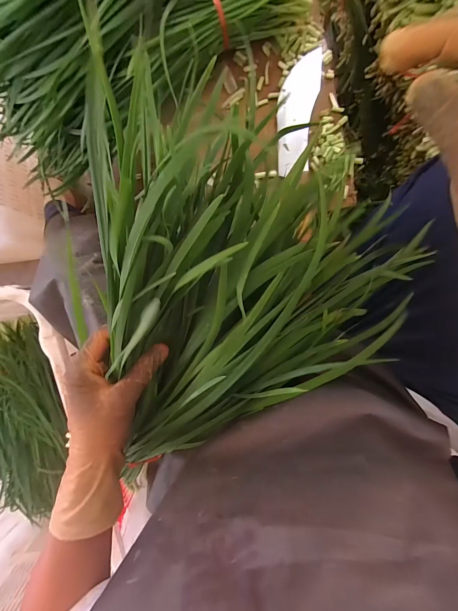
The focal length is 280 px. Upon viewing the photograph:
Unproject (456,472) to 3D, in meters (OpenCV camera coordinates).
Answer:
(0.157, 0.116, 0.196)

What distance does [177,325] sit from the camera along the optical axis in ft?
0.882

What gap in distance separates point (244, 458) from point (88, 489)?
0.456 feet

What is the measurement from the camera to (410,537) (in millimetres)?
162

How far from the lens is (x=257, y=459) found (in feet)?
0.856

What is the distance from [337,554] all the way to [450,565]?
0.056 meters

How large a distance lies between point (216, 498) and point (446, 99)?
11.67 inches

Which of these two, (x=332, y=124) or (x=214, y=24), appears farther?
(x=332, y=124)

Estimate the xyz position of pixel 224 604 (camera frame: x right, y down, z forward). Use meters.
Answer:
(-0.003, 0.176, 0.167)

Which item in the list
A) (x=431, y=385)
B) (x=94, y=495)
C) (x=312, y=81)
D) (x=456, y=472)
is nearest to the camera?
(x=456, y=472)

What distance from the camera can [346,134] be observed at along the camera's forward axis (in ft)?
1.463

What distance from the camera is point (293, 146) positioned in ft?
1.457

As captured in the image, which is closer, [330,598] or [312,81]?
[330,598]

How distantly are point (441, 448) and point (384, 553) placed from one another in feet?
0.332

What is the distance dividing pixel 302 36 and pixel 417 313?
17.86 inches

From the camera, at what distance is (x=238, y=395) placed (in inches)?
11.74

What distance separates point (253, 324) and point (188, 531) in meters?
0.164

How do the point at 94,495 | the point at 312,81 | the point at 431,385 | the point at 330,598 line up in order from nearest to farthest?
the point at 330,598, the point at 94,495, the point at 431,385, the point at 312,81

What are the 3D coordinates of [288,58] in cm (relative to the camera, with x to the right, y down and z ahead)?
(9.4, -39.1, 44.8)

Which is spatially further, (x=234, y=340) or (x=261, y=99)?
(x=261, y=99)

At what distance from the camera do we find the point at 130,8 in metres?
0.372

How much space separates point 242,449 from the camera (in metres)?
0.279

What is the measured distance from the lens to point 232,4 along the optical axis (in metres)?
0.376
